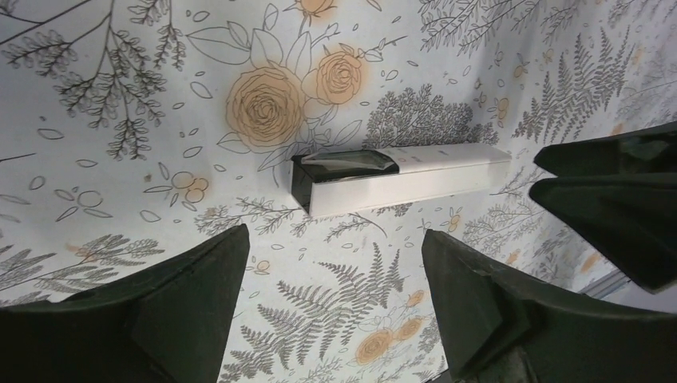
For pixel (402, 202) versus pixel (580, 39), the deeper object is pixel (580, 39).
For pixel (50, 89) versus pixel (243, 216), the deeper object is pixel (243, 216).
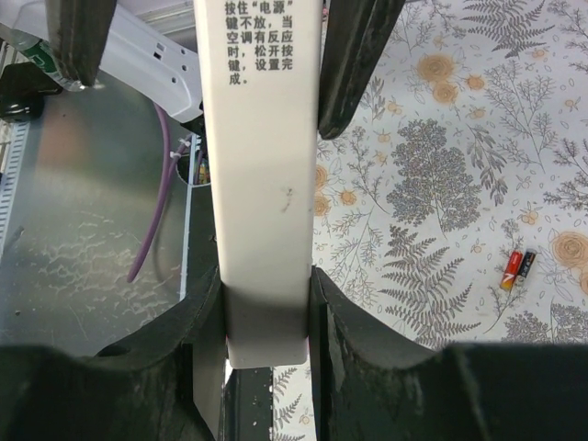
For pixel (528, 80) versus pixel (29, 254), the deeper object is pixel (29, 254).
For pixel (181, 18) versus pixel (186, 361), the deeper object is pixel (181, 18).
